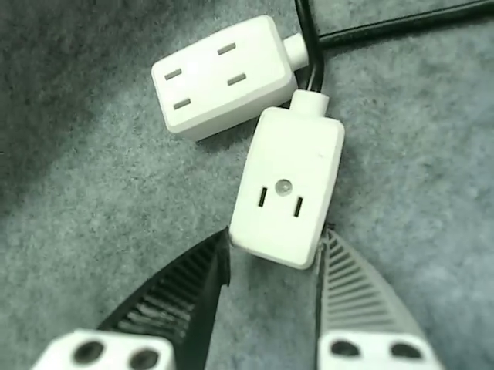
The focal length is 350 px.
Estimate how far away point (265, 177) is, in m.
0.111
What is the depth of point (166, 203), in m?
0.148
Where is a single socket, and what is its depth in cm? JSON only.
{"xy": [288, 189], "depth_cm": 11.1}
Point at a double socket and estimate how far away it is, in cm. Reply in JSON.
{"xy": [224, 73], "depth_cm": 11.6}
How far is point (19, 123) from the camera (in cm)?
18.3
